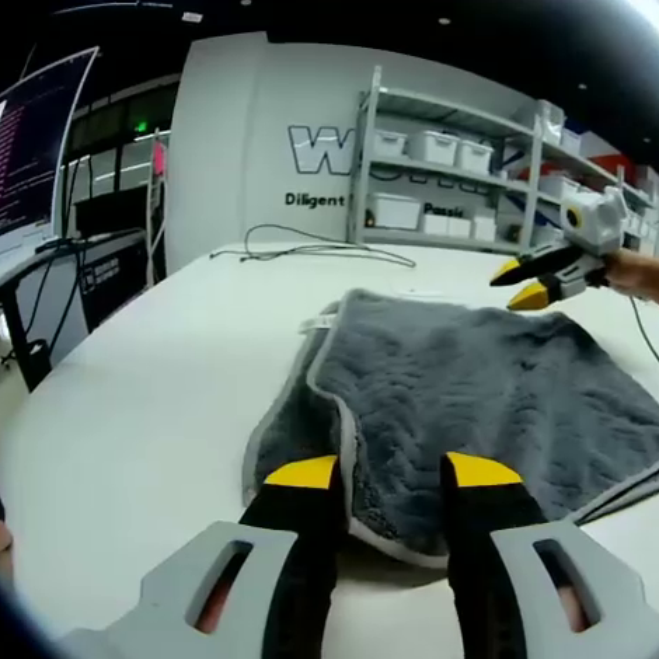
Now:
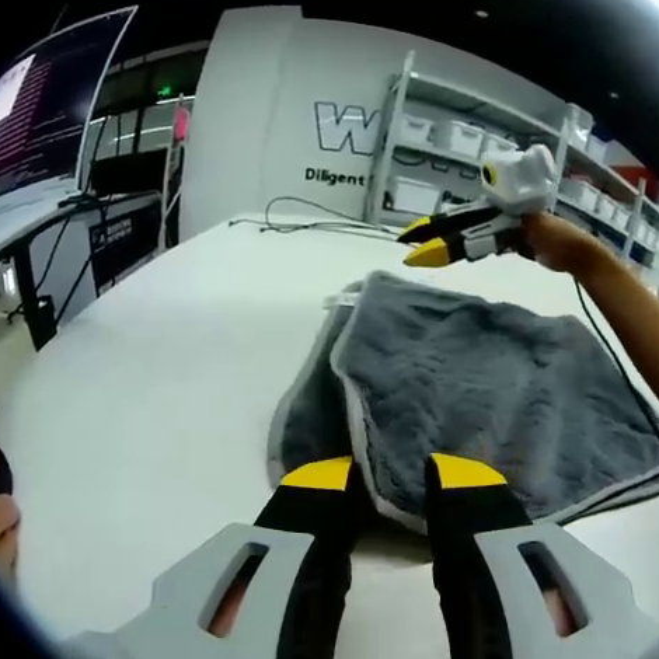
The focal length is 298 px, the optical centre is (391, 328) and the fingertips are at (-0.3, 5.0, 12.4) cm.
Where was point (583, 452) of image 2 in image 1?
[579, 455]
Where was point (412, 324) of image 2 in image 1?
[391, 341]
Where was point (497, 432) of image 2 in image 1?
[480, 445]
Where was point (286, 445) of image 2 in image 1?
[260, 475]
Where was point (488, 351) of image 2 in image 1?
[471, 360]
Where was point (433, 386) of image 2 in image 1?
[411, 403]
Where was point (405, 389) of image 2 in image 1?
[382, 408]
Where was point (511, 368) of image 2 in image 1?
[495, 375]
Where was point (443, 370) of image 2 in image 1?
[422, 386]
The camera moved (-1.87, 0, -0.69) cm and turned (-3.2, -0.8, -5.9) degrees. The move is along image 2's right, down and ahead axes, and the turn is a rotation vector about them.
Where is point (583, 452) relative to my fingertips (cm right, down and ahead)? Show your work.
Same point in image 1: (579, 455)
Lens distortion: too large to triangulate
Depth by eye: about 16.7 cm
Right of the camera: about 13.8 cm
Down from the camera: about 8.9 cm
From the fingertips = (right, down, depth) - fingertips = (13.8, 8.9, 16.7) - (-0.3, 5.0, 12.4) = (14.1, 3.9, 4.3) cm
Between the fingers? no
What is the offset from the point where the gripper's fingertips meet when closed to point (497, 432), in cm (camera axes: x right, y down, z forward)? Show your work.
Same point in image 1: (480, 445)
Lens distortion: too large to triangulate
Depth by eye: about 17.6 cm
Right of the camera: about 6.9 cm
Down from the camera: about 6.8 cm
From the fingertips = (right, down, depth) - fingertips = (6.9, 6.8, 17.6) - (-0.3, 5.0, 12.4) = (7.2, 1.8, 5.2) cm
Between the fingers? no
